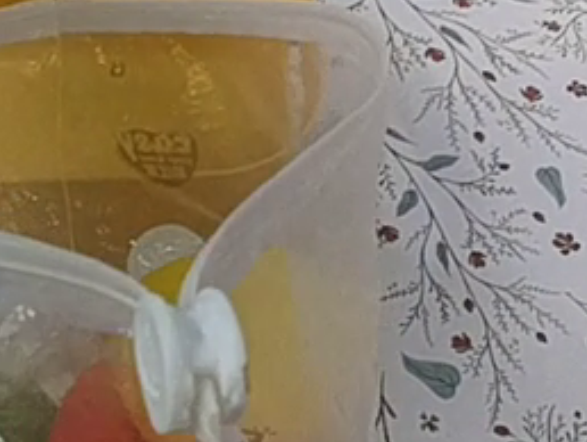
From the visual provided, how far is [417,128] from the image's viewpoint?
494 mm

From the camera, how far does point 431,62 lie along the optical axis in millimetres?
534

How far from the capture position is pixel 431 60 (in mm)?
536

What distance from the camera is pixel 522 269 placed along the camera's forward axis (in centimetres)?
43.4

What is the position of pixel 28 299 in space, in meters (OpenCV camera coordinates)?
(-0.036, 0.011, 0.100)

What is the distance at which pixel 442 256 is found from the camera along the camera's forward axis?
0.435 meters

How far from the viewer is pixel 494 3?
584 millimetres

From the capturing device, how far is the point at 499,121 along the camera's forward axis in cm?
50.5

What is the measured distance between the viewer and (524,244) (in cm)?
44.5

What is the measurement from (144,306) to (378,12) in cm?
50.3

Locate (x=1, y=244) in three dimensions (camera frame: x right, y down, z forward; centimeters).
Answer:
(-3.8, 0.3, 9.7)

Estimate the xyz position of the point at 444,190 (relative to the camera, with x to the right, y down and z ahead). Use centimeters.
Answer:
(9.2, -1.8, 46.5)

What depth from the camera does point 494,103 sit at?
0.514 meters
